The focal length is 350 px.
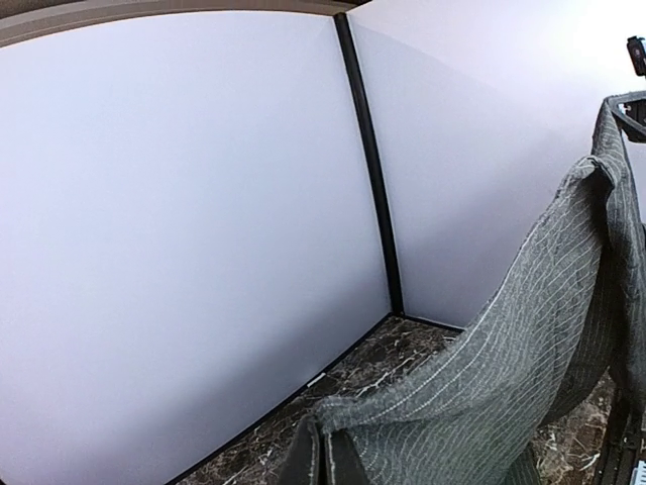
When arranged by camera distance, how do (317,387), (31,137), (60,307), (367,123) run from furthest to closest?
(367,123) → (317,387) → (60,307) → (31,137)

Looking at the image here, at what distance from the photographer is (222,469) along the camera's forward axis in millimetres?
637

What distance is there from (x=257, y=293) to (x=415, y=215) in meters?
0.509

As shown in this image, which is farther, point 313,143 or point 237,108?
point 313,143

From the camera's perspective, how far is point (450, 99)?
2.497 feet

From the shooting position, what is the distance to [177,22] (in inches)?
22.64

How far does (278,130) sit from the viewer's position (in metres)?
0.775

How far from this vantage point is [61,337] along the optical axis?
0.486 meters

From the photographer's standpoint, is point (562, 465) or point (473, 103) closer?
point (562, 465)

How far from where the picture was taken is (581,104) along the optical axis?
535 mm

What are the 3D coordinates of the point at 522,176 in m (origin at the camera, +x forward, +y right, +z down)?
(0.703, 0.489, -0.159)

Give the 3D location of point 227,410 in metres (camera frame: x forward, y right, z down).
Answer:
(0.731, -0.203, 0.390)

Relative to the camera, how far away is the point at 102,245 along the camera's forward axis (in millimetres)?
536

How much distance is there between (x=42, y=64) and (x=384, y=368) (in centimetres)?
101.6

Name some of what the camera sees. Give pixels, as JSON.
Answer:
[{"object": "cloth", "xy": [505, 374]}]

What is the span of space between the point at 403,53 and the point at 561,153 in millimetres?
471

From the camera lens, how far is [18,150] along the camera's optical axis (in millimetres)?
414

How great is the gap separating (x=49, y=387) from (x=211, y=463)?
39.3cm
